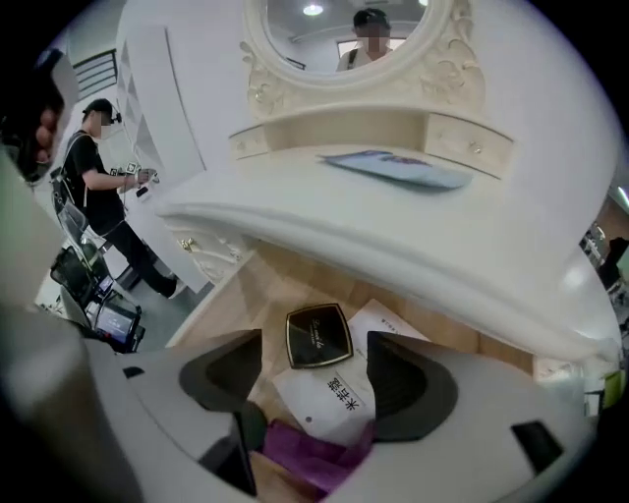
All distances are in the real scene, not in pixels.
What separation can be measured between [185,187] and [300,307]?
1.307 ft

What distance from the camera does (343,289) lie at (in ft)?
0.642

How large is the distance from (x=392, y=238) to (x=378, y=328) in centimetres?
13.4

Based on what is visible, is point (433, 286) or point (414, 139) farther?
point (414, 139)

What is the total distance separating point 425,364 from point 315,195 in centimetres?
10.6

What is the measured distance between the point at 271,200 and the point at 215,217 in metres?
0.064

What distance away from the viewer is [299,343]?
0.140 m

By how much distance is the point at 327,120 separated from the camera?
30.1cm

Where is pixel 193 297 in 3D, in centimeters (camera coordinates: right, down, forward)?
(-94.7, 32.2, 97.5)

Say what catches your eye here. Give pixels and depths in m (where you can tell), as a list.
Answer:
- black square makeup compact [319,337]: 0.142 m
- open wooden drawer [241,300]: 0.151 m
- person [99,168]
- white printed card [339,396]

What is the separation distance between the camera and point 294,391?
0.392 ft

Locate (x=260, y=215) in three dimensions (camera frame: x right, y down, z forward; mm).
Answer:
(-33, -26, 90)

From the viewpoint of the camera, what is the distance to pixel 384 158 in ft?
0.477

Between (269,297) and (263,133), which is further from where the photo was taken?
(263,133)

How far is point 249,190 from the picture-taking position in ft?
0.410

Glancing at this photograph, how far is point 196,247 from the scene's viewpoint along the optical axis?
0.279 m

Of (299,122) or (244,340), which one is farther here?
(299,122)

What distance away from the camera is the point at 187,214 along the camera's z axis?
0.157 metres
